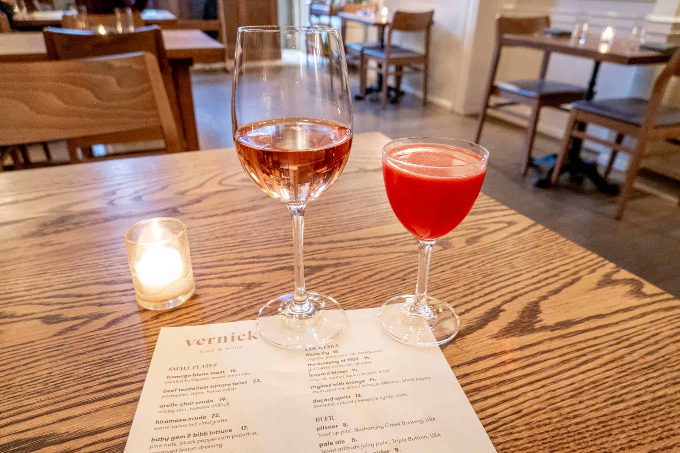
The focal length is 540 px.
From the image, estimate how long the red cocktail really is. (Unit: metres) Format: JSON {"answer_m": 0.152}
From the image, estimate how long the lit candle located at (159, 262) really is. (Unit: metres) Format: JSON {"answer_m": 0.069}
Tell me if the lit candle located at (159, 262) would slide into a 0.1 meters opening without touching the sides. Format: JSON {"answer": true}
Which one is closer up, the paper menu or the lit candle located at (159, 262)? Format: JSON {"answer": "paper menu"}
